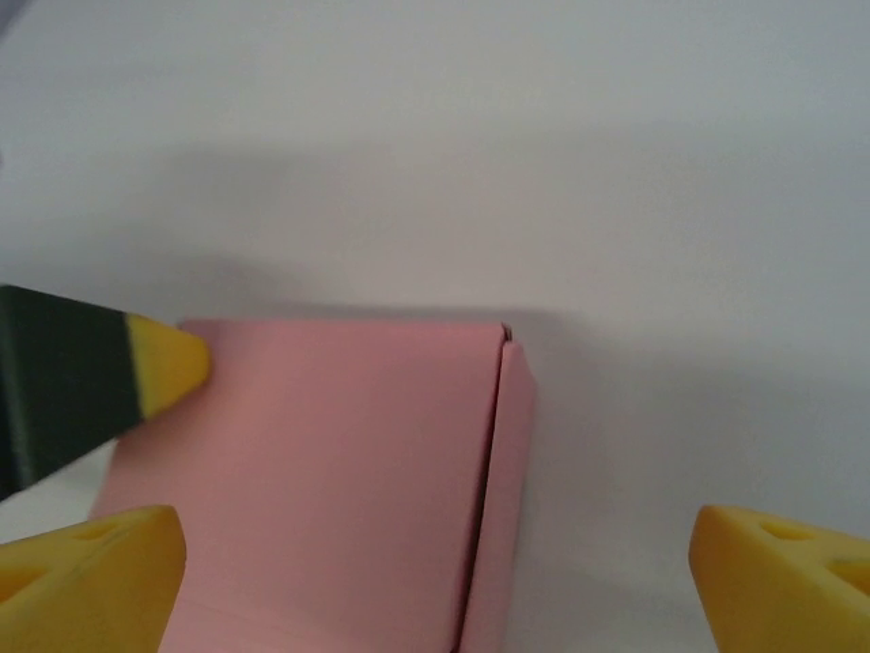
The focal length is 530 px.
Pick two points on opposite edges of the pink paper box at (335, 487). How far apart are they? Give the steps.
Real size ≈ 15.5 cm
Edge pixels: (103, 487), (521, 487)
Size in pixels = 521 − 103 = 418 px
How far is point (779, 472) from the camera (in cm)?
16.5
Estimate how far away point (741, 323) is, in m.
0.186
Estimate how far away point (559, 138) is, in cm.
24.7
